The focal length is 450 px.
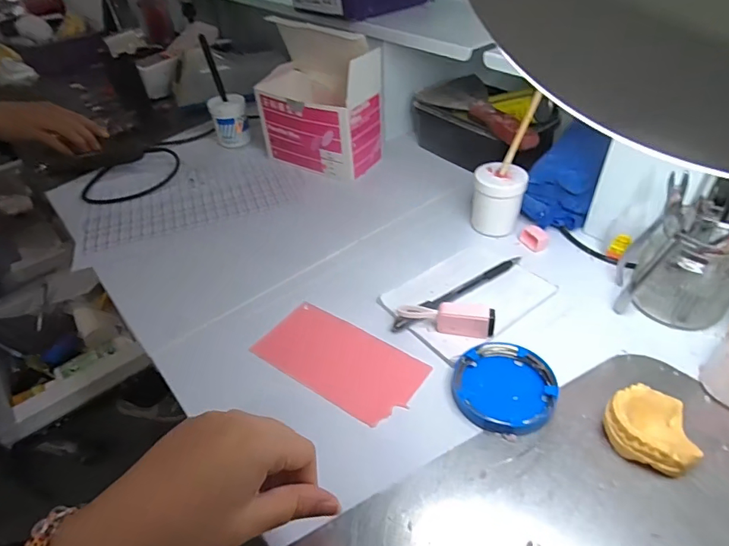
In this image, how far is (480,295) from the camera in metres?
0.437

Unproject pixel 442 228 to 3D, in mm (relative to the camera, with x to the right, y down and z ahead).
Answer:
(95, -54, 550)

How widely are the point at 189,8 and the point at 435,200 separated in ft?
3.153

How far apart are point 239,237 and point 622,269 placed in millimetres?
417

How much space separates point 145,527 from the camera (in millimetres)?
196

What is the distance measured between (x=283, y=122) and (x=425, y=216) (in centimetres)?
23.7

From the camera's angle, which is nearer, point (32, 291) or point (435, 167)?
point (435, 167)

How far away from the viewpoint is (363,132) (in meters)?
0.603

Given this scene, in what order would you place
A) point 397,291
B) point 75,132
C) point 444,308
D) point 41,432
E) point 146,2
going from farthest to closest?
point 146,2
point 75,132
point 41,432
point 397,291
point 444,308

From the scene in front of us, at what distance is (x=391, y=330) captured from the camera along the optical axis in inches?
16.51

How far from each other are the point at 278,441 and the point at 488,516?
0.517ft

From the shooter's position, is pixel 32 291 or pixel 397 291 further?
pixel 32 291

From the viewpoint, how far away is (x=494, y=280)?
45.5 cm

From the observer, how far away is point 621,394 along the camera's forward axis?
0.324 meters

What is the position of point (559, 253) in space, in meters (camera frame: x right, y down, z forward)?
(0.212, -0.021, 0.488)

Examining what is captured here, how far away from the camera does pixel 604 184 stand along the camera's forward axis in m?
0.473

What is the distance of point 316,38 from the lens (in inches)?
23.28

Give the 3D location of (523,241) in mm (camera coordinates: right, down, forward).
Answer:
(177, -36, 504)

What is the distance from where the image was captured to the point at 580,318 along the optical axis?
0.418m

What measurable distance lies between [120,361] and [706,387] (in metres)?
0.644

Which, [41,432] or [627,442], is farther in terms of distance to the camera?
[41,432]

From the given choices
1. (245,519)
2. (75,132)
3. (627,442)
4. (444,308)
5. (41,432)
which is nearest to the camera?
(245,519)

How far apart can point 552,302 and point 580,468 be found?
0.545ft
